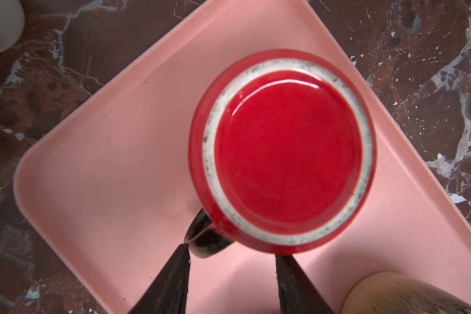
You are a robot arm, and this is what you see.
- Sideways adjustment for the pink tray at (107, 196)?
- 105 millimeters left
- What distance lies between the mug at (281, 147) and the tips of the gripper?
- 60 millimeters
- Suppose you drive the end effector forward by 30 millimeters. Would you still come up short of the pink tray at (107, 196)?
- Yes
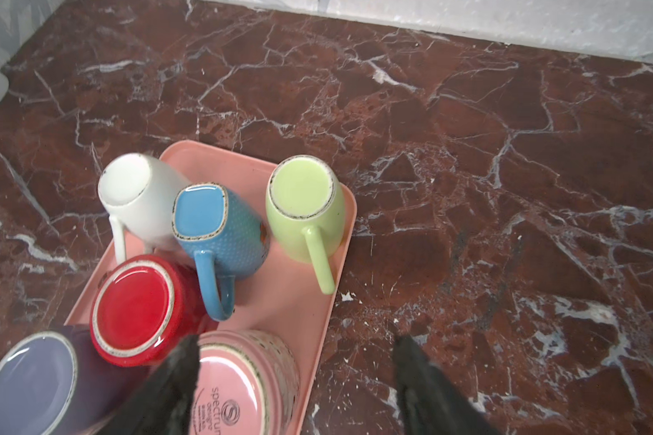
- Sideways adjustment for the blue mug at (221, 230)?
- 56 millimeters left
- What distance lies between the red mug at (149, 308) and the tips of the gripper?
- 187 millimeters
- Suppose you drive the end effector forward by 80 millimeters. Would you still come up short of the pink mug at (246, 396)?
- No
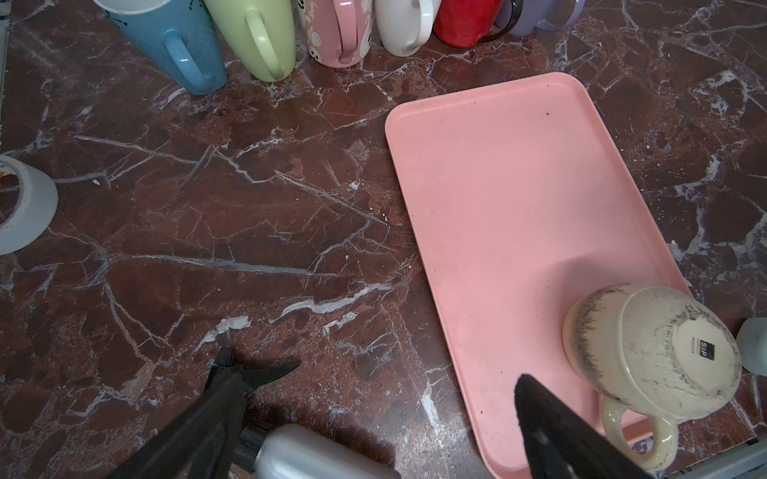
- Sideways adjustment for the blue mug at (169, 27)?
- 187 millimeters left
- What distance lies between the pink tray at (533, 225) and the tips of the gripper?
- 284 millimeters
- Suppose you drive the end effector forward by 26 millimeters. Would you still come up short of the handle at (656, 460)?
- Yes
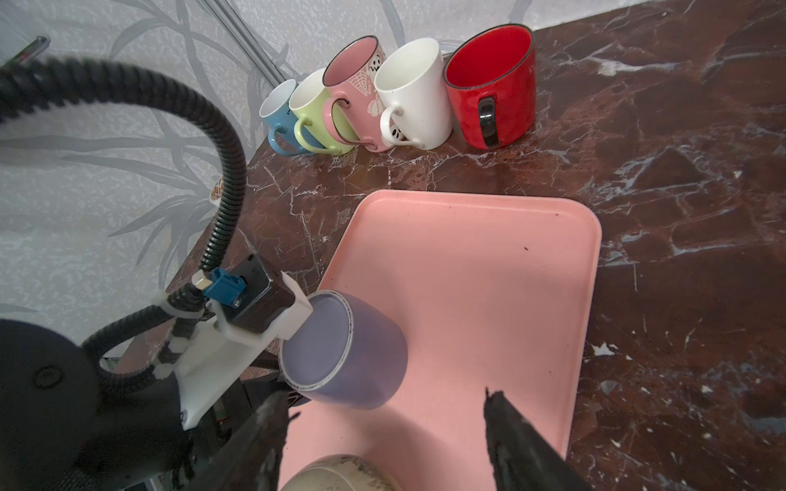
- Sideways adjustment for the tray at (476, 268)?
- 95 millimeters right
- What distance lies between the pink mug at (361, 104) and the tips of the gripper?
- 352 millimeters
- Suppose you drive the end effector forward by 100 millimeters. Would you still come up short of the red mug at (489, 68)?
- Yes
